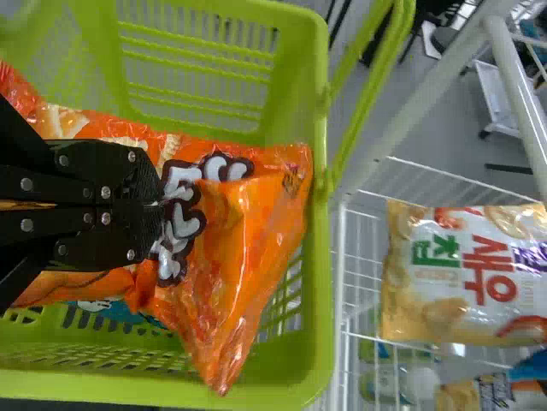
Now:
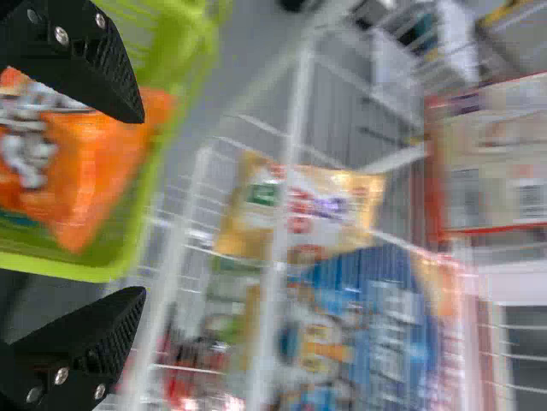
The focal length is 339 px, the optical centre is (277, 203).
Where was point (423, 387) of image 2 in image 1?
out of view
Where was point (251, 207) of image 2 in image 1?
[421, 271]
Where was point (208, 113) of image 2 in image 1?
hidden
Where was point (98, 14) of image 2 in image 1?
on the gripper
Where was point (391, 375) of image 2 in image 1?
out of view
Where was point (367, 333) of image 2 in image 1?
out of view
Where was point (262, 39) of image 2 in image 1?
[357, 101]
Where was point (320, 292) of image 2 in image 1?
out of view
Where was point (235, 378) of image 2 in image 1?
out of view
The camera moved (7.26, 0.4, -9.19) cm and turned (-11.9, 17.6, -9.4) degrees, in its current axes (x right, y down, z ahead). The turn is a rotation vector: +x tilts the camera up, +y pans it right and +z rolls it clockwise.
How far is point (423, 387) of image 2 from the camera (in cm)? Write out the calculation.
Match in image 1: out of view, so can't triangulate
Depth: about 35.0 cm
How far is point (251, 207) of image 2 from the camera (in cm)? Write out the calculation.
Match in image 1: (421, 271)
Lens distortion: small
Without the rotation = (421, 271) rotated by (11.9, -17.6, 9.4) degrees = (301, 210)
Parallax in x = 301 - 251 = 50 px
Pixels from centre = 301 - 277 = 24 px
Depth = (focal length * move right - pixels from centre * move ahead) / parallax = (339 * 7.26 - 24 * (-9.19)) / 50 = (2461.14 - (-220.56)) / 50 = 2681.7 / 50 = 53.6 cm
